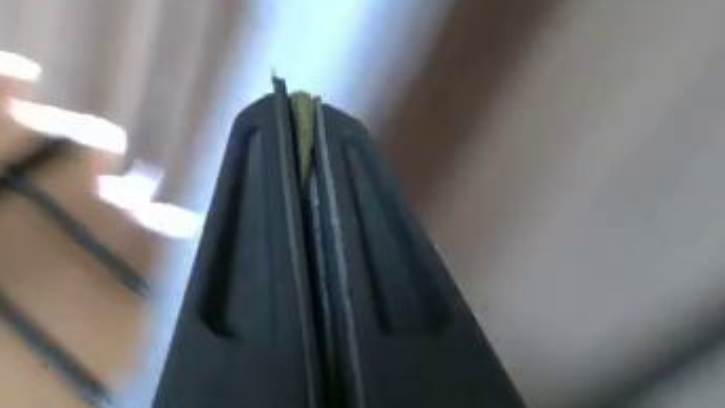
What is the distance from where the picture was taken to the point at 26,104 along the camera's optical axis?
1045mm

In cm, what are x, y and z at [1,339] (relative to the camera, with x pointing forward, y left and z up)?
(83.6, 46.3, -17.7)

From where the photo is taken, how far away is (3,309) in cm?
85.2

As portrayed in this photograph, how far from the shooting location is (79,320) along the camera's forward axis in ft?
2.885

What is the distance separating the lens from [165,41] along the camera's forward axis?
2.874ft

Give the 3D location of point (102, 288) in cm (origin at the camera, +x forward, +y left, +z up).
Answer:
(91.8, 35.8, -11.9)

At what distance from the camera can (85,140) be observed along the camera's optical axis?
3.415 feet

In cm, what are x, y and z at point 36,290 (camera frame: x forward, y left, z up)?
(88.1, 43.7, -12.0)

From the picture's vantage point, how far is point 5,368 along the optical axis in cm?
81.8

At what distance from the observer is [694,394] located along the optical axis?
765 mm

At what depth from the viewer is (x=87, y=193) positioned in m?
1.002

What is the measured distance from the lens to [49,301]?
880 mm
